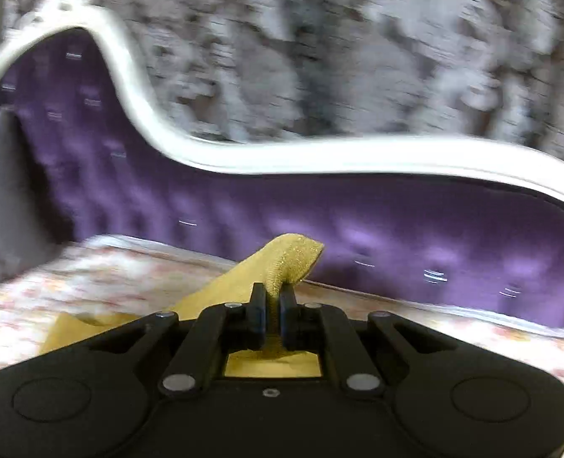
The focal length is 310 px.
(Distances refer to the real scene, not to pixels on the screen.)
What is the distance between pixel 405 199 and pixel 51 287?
0.543 metres

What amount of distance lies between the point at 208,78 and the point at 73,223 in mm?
437

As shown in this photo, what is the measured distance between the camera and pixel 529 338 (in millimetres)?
248

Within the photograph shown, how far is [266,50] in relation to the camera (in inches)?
13.30

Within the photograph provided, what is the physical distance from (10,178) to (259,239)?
0.502 metres

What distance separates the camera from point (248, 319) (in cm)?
9.5

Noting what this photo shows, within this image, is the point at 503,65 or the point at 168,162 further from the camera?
the point at 168,162

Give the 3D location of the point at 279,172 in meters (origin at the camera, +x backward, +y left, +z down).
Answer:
(-0.405, 0.003, -0.074)

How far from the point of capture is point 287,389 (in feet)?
0.191

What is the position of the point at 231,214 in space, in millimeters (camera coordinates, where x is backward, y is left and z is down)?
(-441, 71, -20)

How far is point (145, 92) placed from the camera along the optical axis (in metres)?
0.480

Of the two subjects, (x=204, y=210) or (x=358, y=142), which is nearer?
(x=358, y=142)

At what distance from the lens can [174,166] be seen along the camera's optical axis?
1.604 ft

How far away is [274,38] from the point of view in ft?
1.066

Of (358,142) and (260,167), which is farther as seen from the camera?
(260,167)

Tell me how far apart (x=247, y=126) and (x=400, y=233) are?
0.858 ft

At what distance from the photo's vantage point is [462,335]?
0.273 m
